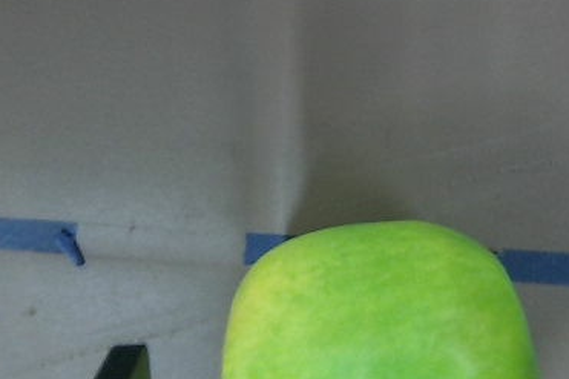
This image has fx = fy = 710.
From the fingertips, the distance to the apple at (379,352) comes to 8 mm.
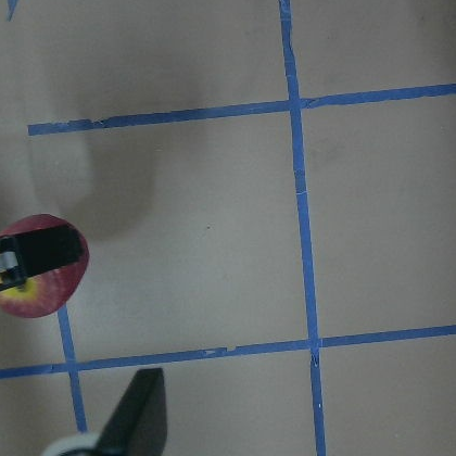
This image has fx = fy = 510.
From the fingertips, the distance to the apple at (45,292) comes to 277 mm.
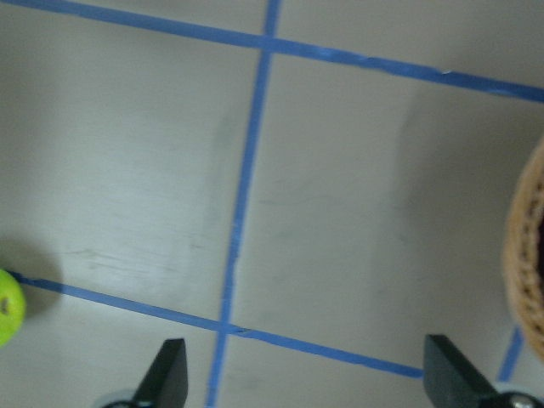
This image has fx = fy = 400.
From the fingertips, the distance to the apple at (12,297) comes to 294 mm.
